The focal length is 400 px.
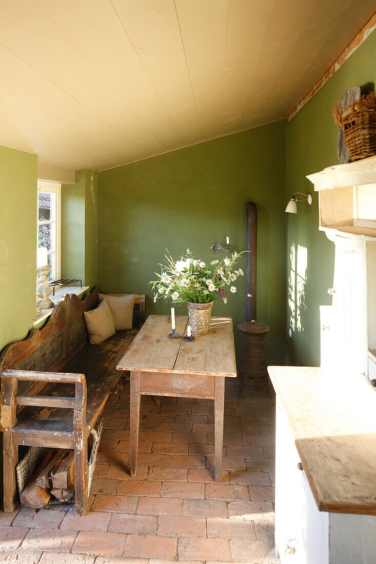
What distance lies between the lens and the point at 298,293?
4.58 meters

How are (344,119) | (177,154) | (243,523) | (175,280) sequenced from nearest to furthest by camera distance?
(344,119), (243,523), (175,280), (177,154)

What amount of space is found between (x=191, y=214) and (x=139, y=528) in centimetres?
385

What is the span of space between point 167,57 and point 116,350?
124 inches

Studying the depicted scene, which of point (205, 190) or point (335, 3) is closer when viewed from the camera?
point (335, 3)

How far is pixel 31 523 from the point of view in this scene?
2.78m

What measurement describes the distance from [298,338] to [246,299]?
0.99 metres

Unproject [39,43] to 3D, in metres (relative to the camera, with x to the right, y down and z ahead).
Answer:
(-0.68, -1.09, 1.81)

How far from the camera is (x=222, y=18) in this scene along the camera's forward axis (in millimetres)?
2072

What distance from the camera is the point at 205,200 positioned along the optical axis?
18.0 ft

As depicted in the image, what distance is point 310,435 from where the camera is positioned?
5.78 feet

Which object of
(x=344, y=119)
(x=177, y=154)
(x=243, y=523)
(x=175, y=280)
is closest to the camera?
(x=344, y=119)

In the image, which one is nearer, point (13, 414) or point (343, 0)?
point (343, 0)

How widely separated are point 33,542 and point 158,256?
370cm

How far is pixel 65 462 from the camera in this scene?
3.00 m

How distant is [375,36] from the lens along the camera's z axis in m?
2.33

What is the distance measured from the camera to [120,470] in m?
3.36

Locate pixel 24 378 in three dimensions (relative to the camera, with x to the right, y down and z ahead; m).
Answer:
(-1.14, 0.67, 2.77)

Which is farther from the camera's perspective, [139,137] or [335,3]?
[139,137]

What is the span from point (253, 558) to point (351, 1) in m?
3.30

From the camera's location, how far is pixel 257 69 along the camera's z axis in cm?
308

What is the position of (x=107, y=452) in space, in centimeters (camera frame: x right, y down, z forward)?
(-73, 156, 362)

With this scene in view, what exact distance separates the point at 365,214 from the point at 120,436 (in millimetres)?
3022
